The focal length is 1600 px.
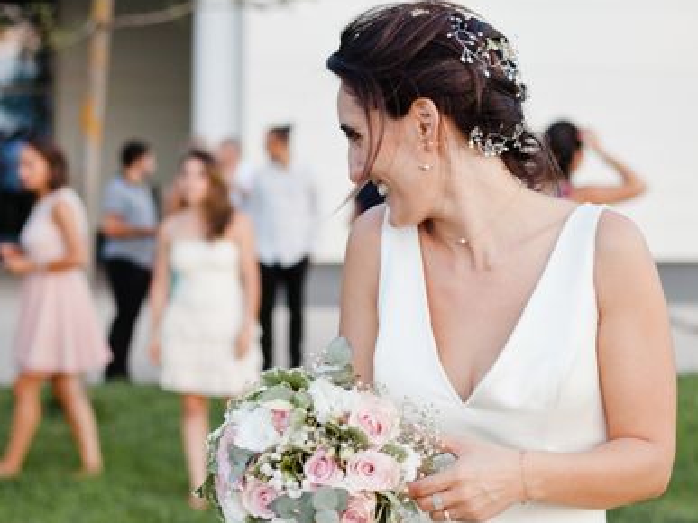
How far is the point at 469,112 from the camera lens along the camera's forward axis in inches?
115

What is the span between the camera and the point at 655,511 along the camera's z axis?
8.49m

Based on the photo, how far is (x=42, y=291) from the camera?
32.7 feet

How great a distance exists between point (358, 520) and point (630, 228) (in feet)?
2.49

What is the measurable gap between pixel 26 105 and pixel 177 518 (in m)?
19.9

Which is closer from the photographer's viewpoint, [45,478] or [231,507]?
[231,507]

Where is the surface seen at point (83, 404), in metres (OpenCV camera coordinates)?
(-1.61, 0.87, 9.75)

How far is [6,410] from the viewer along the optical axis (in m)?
12.0

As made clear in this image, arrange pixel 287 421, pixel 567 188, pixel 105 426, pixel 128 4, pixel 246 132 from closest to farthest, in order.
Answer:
pixel 287 421, pixel 567 188, pixel 105 426, pixel 246 132, pixel 128 4

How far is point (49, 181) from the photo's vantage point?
10.1 m

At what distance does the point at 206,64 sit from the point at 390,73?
62.5 ft

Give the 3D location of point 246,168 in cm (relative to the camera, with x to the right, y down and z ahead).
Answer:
(-104, -94, 1621)

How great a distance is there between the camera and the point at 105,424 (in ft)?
37.4

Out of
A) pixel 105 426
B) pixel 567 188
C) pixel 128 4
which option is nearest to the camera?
pixel 567 188

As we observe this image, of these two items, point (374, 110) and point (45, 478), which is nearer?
point (374, 110)

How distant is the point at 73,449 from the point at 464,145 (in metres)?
8.03

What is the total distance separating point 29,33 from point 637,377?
24992 millimetres

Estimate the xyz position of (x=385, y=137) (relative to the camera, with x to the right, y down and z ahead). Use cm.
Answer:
(6, -22, 288)

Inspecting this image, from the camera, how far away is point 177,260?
9318 mm

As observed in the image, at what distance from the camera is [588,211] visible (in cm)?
298

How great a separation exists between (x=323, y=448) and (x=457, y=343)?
468mm

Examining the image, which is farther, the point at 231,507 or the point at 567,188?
the point at 567,188

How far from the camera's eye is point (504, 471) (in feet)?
8.98
